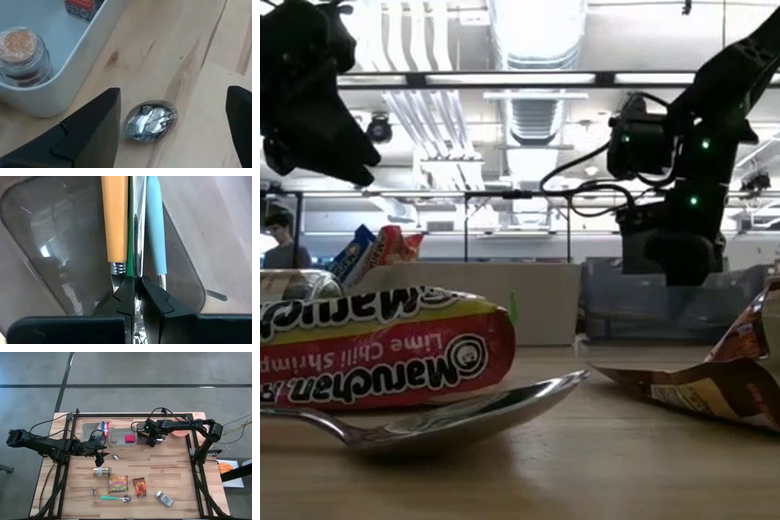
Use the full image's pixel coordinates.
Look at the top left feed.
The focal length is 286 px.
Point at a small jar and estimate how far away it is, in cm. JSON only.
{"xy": [20, 55], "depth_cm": 20.3}
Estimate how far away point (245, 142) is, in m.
0.090
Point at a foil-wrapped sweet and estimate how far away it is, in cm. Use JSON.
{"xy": [149, 121], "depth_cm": 24.9}
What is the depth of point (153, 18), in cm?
31.6
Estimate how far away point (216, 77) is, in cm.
28.7
